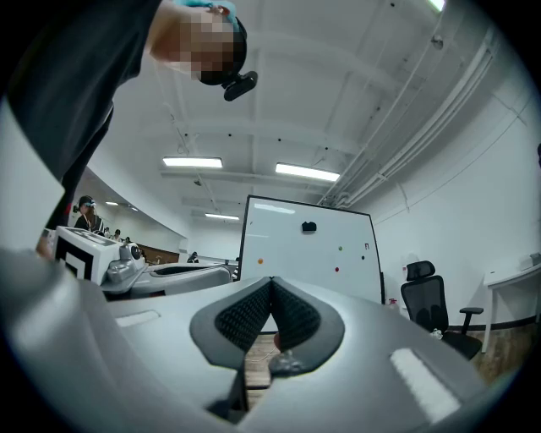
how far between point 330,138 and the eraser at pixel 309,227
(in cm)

~239.0 centimeters

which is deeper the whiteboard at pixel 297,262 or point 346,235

Point 346,235

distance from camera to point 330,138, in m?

~2.308 meters

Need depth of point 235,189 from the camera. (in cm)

~409.7 centimeters

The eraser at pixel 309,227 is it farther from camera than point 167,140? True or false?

False

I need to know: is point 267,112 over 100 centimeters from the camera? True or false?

True

